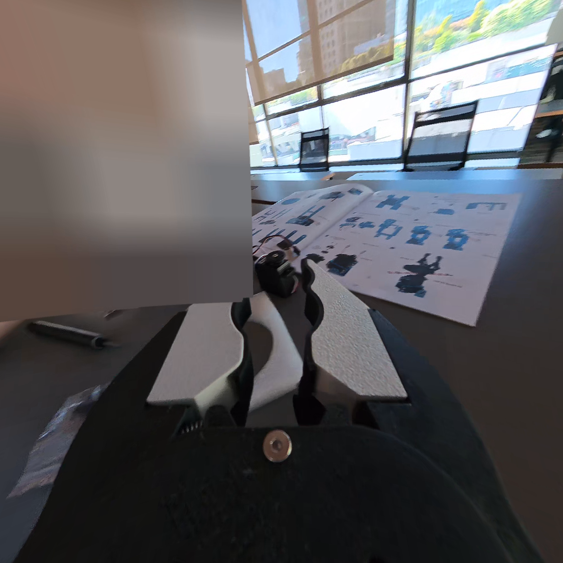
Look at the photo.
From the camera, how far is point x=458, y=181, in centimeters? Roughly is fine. Depth: 42 centimeters.
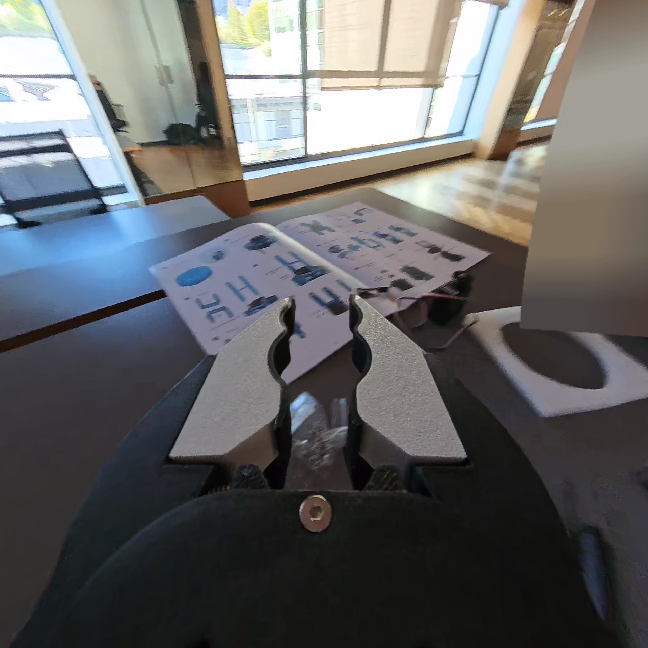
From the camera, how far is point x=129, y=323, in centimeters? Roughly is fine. Depth: 30 centimeters.
